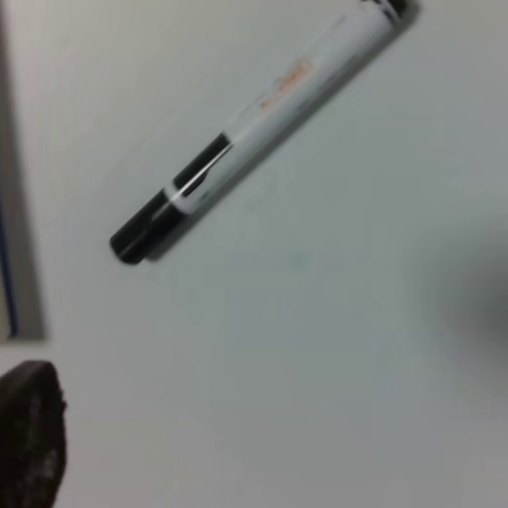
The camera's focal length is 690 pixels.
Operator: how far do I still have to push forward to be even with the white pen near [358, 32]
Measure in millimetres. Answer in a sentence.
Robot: The forward distance from the fingertips along the gripper's axis to the white pen near [358, 32] is 157 millimetres.
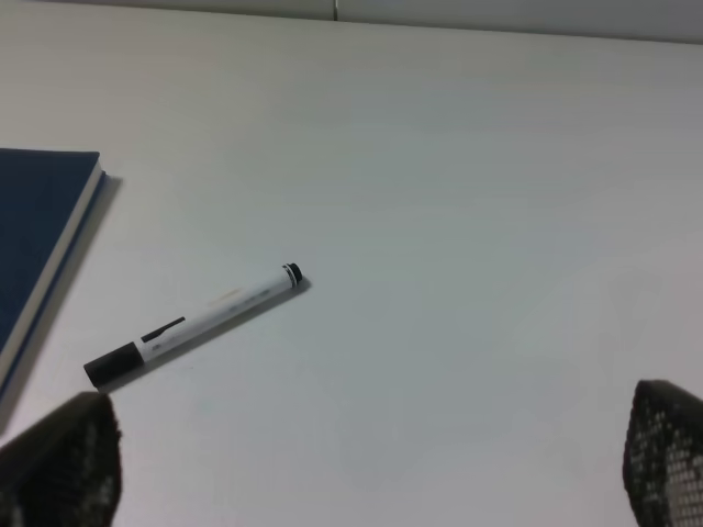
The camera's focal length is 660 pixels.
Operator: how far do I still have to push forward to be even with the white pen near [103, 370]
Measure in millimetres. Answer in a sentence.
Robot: The forward distance from the fingertips along the gripper's axis to the white pen near [103, 370] is 242 millimetres.
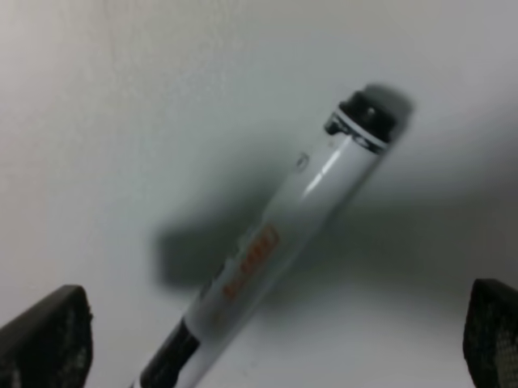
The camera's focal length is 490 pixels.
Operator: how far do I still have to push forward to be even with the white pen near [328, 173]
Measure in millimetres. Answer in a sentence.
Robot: The forward distance from the fingertips along the gripper's axis to the white pen near [328, 173] is 12 millimetres.
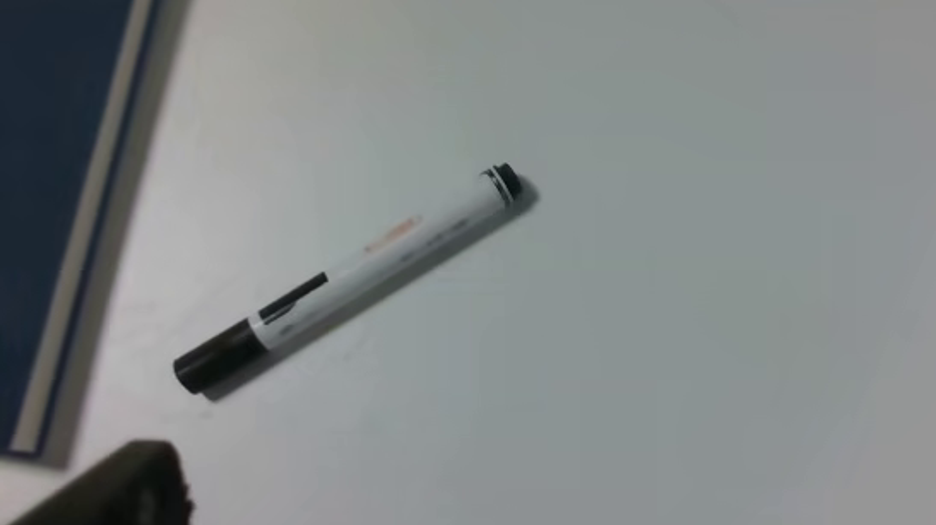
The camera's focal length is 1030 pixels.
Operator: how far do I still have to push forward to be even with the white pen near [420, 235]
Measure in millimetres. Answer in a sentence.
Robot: The forward distance from the fingertips along the gripper's axis to the white pen near [420, 235] is 256 millimetres.
